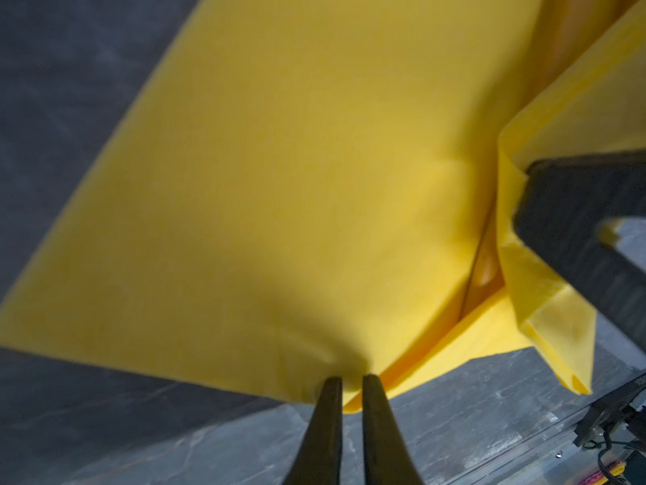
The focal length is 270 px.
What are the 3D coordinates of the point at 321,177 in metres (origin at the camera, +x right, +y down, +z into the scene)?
(0.000, -0.014, 0.063)

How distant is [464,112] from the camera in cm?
6.4

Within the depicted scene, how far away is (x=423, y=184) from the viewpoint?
0.231 feet

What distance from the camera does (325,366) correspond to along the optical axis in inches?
3.59

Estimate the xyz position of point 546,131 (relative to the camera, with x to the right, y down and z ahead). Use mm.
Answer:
(51, -24, 58)

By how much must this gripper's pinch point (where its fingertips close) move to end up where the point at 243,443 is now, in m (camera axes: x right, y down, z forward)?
(-0.035, 0.016, 0.005)

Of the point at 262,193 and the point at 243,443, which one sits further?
the point at 243,443

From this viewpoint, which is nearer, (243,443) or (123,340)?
(123,340)

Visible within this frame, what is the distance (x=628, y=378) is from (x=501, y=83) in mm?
399

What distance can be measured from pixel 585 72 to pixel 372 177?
54 millimetres

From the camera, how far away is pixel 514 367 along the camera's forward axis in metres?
0.15

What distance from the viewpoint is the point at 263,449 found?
105 mm

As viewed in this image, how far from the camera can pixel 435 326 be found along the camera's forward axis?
0.327 feet

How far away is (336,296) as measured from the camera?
0.08m

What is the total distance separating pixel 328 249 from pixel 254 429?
0.07 metres

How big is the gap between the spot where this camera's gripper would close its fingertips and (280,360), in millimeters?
28

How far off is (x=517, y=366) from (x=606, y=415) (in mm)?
254

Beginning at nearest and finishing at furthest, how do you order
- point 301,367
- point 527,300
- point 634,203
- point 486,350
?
point 634,203, point 527,300, point 301,367, point 486,350

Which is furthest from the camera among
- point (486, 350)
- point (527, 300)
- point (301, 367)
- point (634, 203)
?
point (486, 350)

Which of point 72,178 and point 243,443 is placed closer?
point 72,178

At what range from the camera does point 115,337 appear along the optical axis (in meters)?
0.07

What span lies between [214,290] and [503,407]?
7.93 inches

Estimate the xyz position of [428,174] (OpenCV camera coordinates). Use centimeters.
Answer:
(2.8, -1.7, 6.9)

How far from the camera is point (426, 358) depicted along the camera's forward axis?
103 millimetres

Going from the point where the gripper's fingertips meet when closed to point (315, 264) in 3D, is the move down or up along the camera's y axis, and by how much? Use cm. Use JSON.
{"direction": "up", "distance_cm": 4.4}

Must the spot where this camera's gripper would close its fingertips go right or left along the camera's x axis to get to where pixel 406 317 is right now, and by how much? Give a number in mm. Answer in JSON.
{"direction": "right", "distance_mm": 21}

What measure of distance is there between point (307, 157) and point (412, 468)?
68 millimetres
